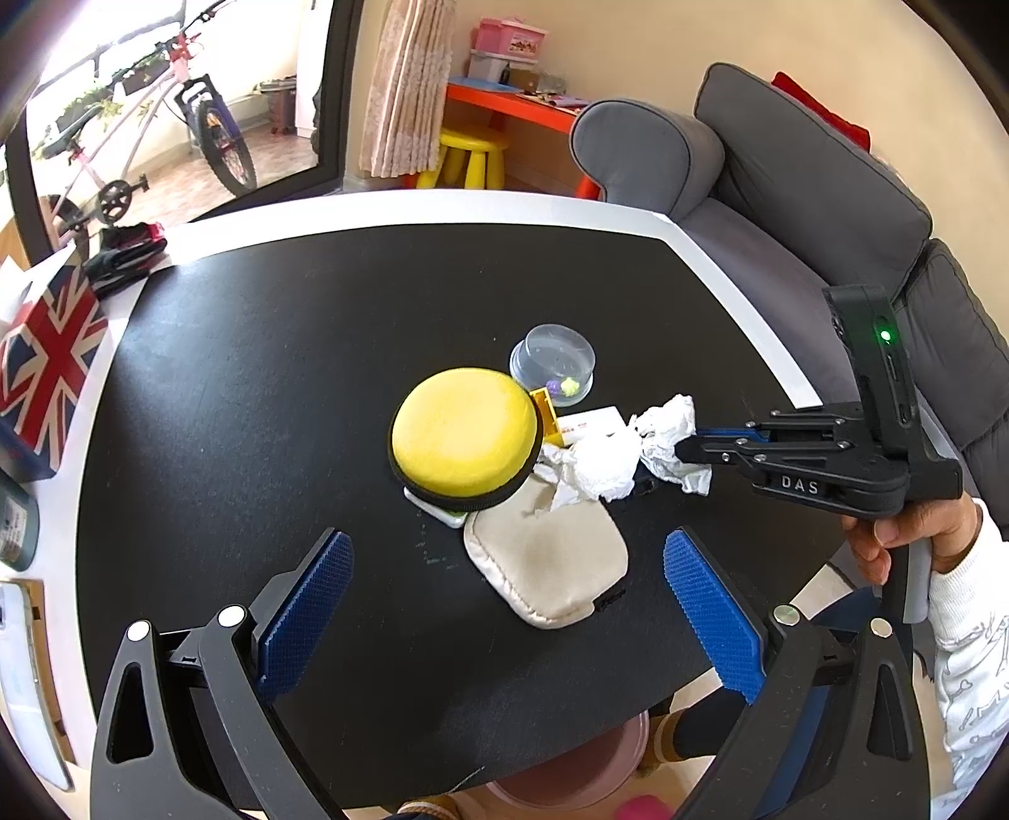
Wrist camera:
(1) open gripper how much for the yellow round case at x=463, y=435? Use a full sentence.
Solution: A grasp on the yellow round case at x=463, y=435 requires a jaw opening of about 0.073 m.
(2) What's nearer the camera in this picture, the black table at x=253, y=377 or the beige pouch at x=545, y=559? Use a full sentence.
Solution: In this photo, of the black table at x=253, y=377 and the beige pouch at x=545, y=559, the one closer to the camera is the beige pouch.
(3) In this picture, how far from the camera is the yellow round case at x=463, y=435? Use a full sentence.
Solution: In this image, the depth of the yellow round case at x=463, y=435 is roughly 0.180 m.
